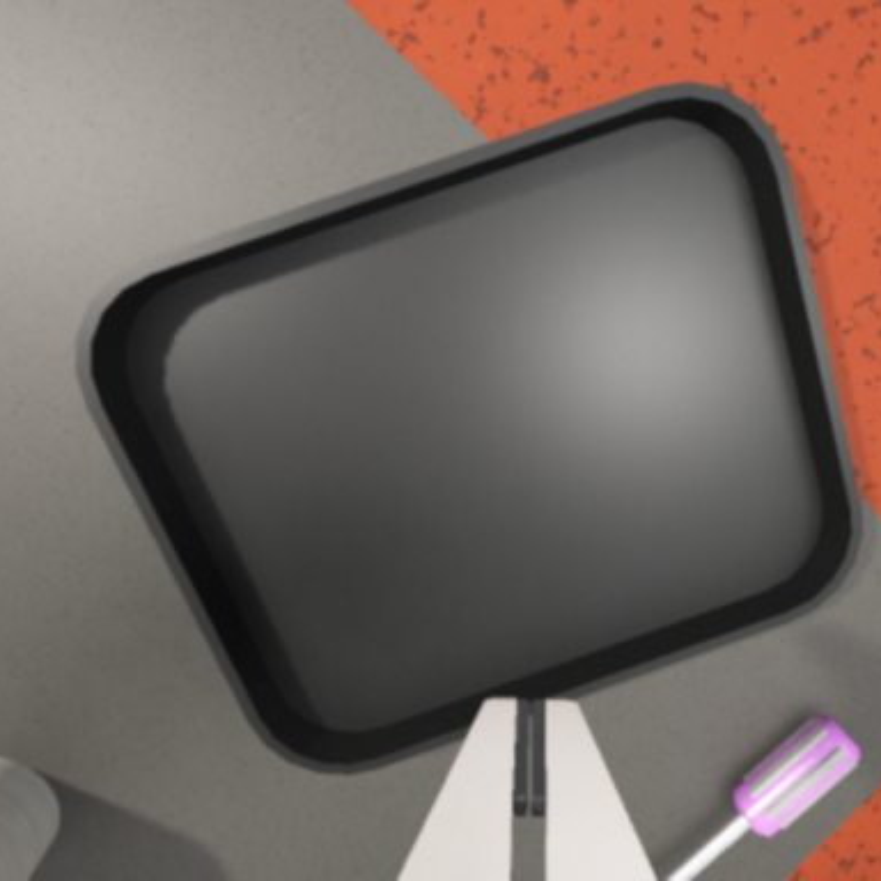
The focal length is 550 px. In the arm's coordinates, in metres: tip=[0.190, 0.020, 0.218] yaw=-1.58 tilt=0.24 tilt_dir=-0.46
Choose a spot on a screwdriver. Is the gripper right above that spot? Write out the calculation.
Screwdriver: pixel (778, 790)
Where the gripper would land: (499, 492)
Gap right in the picture ≈ 0.128 m
Gap up in the picture ≈ -0.138 m
Picture right, in the arm's axes = (cos(yaw), sin(yaw)) = (cos(-1.58), sin(-1.58)) = (-0.009, -1.000)
Picture up, in the arm's axes = (-sin(yaw), cos(yaw)) = (1.000, -0.009)
Move = gap right * picture right + gap up * picture up = 0.128 * (-0.009, -1.000) + (-0.138) * (1.000, -0.009) = (-0.139, -0.127) m
New position = tip + move = (0.190, 0.020) + (-0.139, -0.127) = (0.051, -0.107) m
Distance to move = sqrt((-0.139)^2 + (-0.127)^2) = 0.188 m
Lined up (within 0.02 m)? 0.188 >= 0.02, so no
